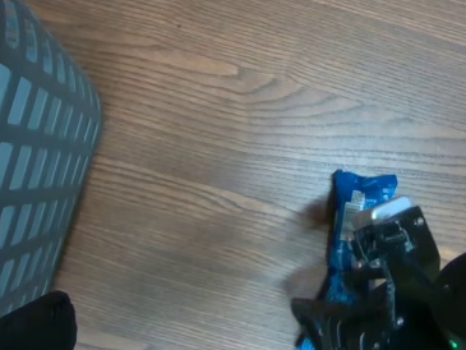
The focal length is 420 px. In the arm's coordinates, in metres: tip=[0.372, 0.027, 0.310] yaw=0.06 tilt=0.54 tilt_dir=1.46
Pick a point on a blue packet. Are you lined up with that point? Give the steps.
Blue packet: pixel (360, 192)
Where the gripper would land: (253, 226)
Gap right in the picture: about 0.100 m
Gap up in the picture: about 0.035 m
Picture right, in the arm's axes = (cos(yaw), sin(yaw)) = (cos(0.06), sin(0.06)) = (0.998, 0.060)
Picture up, in the arm's axes = (-sin(yaw), cos(yaw)) = (-0.060, 0.998)
Move = gap right * picture right + gap up * picture up = 0.100 * (0.998, 0.060) + 0.035 * (-0.060, 0.998) = (0.098, 0.041) m
Target = tip + move = (0.372, 0.027) + (0.098, 0.041) = (0.470, 0.068) m
Length of the move = sqrt(0.098^2 + 0.041^2) = 0.106 m
Lined up (within 0.02 m)? 0.106 >= 0.02, so no
